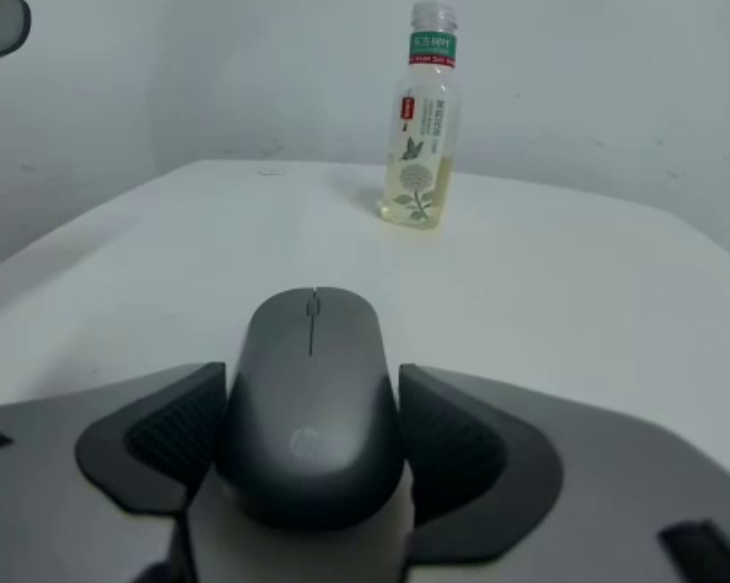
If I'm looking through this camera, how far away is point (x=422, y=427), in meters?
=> 0.085 m.
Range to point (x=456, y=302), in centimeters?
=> 18.7 cm.
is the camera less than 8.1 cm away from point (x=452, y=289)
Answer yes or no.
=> No.
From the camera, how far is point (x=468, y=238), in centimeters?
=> 27.0 cm.
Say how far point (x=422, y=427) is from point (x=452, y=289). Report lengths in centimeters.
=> 12.9 cm.
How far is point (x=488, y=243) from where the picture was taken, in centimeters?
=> 26.3 cm.
